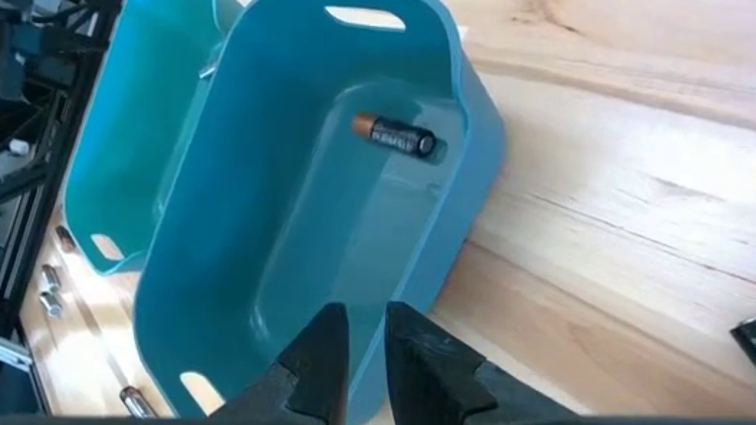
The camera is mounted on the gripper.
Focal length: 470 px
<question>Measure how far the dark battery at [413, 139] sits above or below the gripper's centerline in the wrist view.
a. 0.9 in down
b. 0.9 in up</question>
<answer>b.</answer>
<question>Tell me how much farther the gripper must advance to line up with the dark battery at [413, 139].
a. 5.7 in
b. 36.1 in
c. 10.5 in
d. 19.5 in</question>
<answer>a.</answer>
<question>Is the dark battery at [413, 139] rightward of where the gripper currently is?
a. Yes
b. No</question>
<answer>a.</answer>
